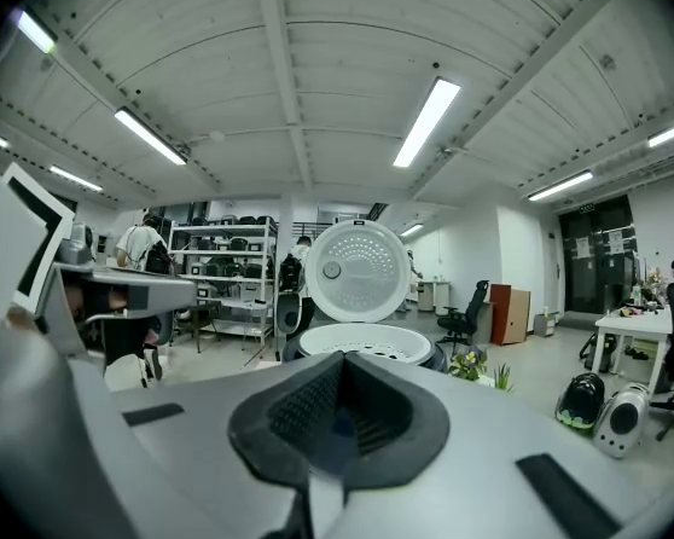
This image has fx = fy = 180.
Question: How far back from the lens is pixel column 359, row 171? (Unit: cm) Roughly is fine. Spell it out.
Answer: two hundred seventy-seven centimetres

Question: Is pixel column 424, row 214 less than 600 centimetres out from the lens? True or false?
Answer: true

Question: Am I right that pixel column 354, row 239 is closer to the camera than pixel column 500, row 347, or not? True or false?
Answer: true

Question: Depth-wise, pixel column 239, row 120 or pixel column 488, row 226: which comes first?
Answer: pixel column 239, row 120

